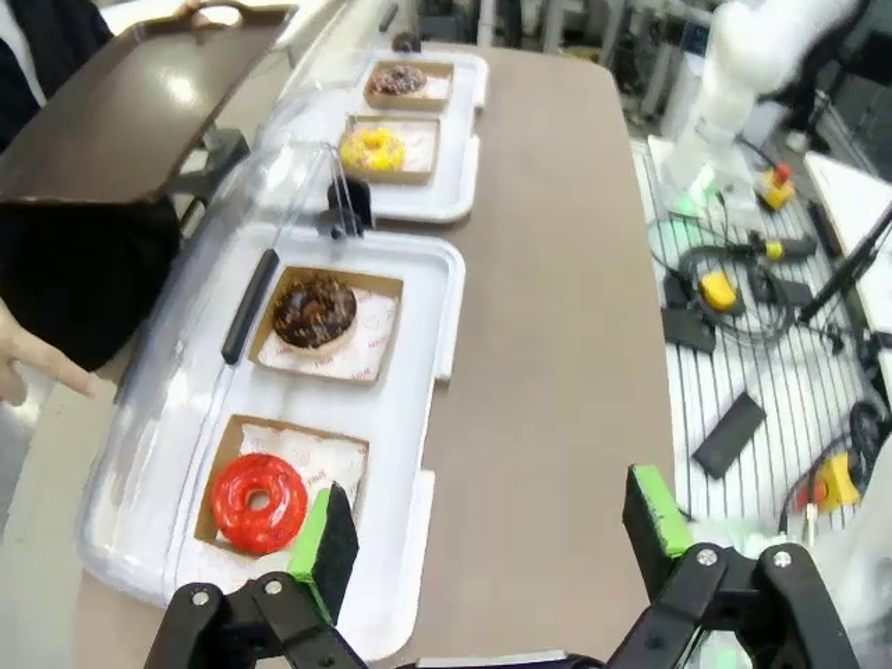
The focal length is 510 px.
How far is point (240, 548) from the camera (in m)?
0.400
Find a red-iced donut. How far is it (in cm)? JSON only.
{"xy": [265, 530], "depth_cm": 39.8}
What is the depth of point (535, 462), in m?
0.483
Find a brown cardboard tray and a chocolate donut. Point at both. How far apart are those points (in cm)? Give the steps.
Brown cardboard tray: at (385, 286), depth ≈ 55.3 cm
Chocolate donut: at (314, 312), depth ≈ 52.2 cm
Gap across the image ≈ 7.8 cm
Depth gap = 55.3 - 52.2 = 3.1 cm
Distance = sqrt(gap across the image^2 + depth gap^2) = sqrt(7.8^2 + 3.1^2) = 8.4 cm
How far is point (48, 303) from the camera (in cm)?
57.0
